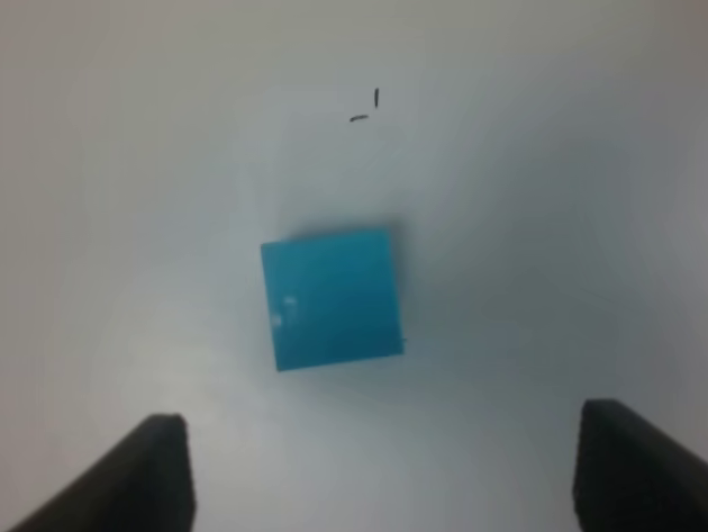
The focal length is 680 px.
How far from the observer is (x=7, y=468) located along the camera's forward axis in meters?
0.25

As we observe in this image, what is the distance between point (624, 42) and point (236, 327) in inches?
7.09

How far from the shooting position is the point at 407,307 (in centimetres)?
25.5

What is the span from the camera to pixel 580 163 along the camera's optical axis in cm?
25.7

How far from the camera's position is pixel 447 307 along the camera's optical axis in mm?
255

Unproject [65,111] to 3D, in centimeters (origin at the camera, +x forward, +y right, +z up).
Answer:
(25.9, -10.8, 5.8)

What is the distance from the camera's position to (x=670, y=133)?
257 mm

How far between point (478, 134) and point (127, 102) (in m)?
0.13

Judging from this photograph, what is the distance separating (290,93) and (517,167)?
90mm

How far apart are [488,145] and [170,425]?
0.598ft

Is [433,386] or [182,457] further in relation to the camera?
[433,386]

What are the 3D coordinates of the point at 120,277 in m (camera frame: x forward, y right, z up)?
(0.256, -0.087, -0.004)

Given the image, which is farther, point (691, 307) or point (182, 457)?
point (691, 307)

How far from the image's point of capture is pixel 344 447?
253 millimetres

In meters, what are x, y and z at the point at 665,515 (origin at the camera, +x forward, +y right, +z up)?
(0.089, 0.040, -0.032)

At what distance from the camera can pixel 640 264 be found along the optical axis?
0.26m

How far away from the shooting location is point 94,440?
254mm

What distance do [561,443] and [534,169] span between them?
10.2 centimetres

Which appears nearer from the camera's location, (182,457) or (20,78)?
(182,457)

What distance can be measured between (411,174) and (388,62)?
0.04 m

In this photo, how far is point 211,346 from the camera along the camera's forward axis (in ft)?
0.84
